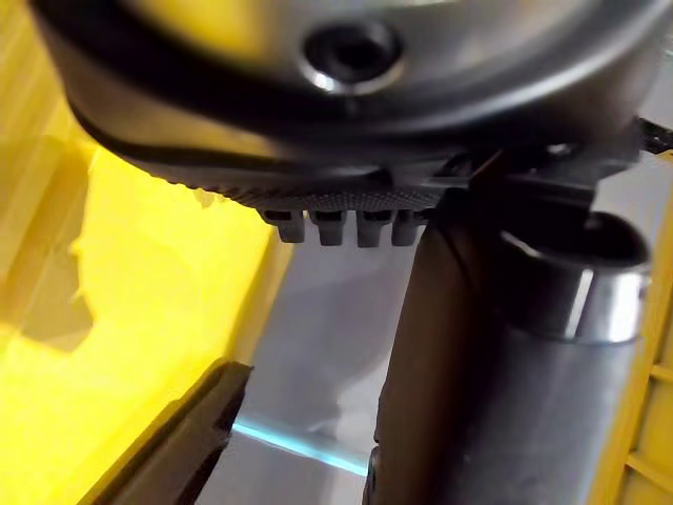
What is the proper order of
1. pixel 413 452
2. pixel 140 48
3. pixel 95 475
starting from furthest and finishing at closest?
pixel 95 475 → pixel 413 452 → pixel 140 48

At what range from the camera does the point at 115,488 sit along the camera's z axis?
178 mm

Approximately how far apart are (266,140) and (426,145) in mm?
25

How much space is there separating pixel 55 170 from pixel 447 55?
0.394 ft

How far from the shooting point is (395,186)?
0.07 metres

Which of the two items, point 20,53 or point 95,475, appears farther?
point 95,475

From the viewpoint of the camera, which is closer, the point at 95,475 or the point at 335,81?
the point at 335,81

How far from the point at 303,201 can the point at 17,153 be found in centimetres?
8.4

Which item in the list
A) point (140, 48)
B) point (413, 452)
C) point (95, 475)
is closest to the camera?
point (140, 48)

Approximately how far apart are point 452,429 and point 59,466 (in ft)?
0.56

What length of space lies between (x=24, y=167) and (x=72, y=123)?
0.02 meters

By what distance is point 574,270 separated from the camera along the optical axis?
0.137ft

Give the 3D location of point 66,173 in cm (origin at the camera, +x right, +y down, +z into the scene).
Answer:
(-9.3, -3.1, 10.2)

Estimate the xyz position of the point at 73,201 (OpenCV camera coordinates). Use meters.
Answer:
(-0.096, -0.023, 0.107)

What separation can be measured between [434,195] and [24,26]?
117 mm

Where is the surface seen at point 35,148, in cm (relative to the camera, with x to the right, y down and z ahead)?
(-9.3, -3.5, 9.0)

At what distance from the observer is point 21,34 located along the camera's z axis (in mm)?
79

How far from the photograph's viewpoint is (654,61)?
1.71 inches

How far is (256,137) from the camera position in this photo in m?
0.05

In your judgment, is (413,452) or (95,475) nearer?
(413,452)

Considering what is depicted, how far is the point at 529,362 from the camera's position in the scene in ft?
0.15

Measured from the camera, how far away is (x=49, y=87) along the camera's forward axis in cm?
8.9

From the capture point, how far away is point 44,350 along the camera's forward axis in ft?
0.37
